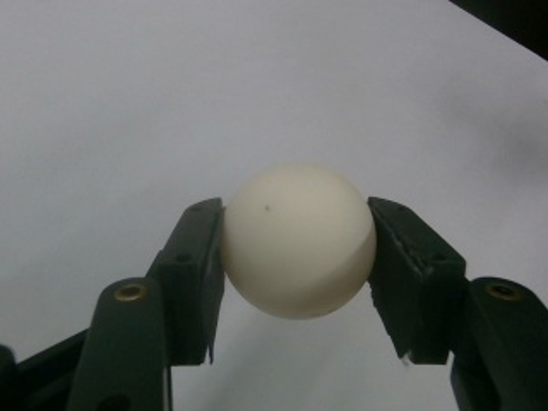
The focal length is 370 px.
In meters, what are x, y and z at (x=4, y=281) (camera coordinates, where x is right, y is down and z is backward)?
(-0.120, 0.034, -0.159)

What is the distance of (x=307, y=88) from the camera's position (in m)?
0.289

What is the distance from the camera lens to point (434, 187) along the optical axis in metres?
0.268

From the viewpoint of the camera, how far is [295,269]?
7.4 centimetres

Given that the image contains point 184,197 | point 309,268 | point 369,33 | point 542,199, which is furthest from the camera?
point 369,33

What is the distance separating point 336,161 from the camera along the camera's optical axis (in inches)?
10.02

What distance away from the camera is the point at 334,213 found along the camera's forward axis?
77mm

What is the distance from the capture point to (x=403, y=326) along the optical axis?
0.229 ft

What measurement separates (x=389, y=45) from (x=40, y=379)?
1.240ft

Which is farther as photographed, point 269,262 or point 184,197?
point 184,197

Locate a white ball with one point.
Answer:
(298, 240)

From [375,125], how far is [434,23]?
0.206m

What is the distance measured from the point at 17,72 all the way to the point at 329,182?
233 mm

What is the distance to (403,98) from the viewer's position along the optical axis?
316 mm

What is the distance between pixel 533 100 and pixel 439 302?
0.401 metres

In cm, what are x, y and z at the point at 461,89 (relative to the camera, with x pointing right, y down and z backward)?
(17.2, -10.7, -34.8)

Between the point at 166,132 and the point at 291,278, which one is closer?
the point at 291,278

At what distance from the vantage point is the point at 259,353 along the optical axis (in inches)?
6.83
